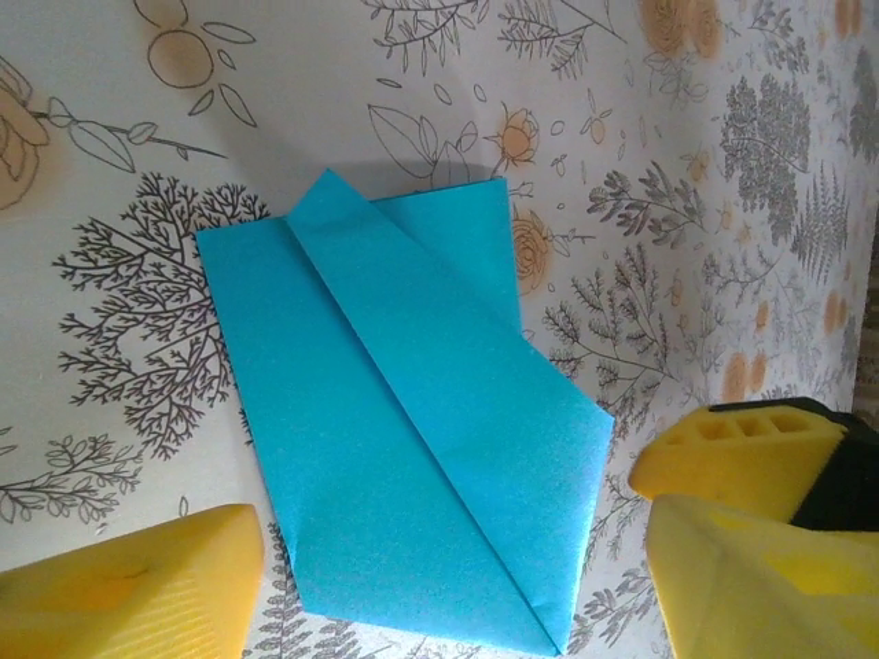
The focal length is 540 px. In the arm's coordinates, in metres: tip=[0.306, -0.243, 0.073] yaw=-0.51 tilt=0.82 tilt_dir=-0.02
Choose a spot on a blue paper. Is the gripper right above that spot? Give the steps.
Blue paper: pixel (431, 456)
Where the gripper would land: (300, 453)
Offset right in the image ≈ 0.041 m
Offset up in the image ≈ -0.010 m
Image right, in the arm's axes = (cos(yaw), sin(yaw)) = (cos(-0.51), sin(-0.51)) = (0.873, -0.488)
Image up, in the arm's axes = (-sin(yaw), cos(yaw)) = (0.488, 0.873)
Move = offset right × image right + offset up × image up = 0.041 × (0.873, -0.488) + (-0.010) × (0.488, 0.873) = (0.031, -0.029) m
Goal = tip + move = (0.306, -0.243) + (0.031, -0.029) = (0.337, -0.272) m
Distance to move = √(0.031² + (-0.029)²) = 0.042 m
Lined up (within 0.02 m)? 0.042 ≥ 0.02, so no
